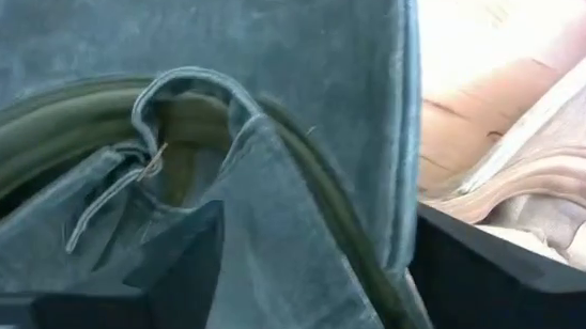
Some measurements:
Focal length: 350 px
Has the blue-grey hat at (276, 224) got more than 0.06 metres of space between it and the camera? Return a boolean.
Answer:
True
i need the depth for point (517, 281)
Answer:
About 0.064 metres
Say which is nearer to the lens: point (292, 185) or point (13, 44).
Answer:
Point (292, 185)
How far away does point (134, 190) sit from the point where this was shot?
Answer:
About 0.145 metres
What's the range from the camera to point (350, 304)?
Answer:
About 0.097 metres
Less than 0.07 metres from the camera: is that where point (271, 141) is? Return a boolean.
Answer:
False
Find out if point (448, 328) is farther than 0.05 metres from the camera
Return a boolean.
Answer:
True
